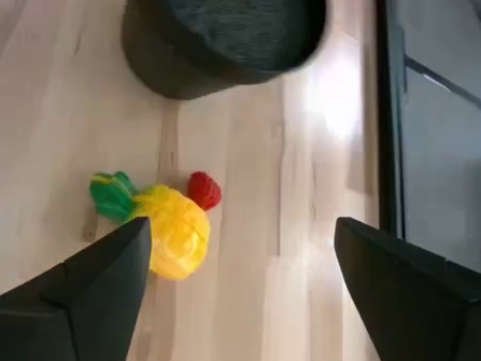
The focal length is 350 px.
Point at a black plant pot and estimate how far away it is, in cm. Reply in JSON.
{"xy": [222, 28], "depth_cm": 19.0}
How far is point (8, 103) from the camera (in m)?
0.209
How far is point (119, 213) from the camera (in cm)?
21.0
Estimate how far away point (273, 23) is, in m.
0.213
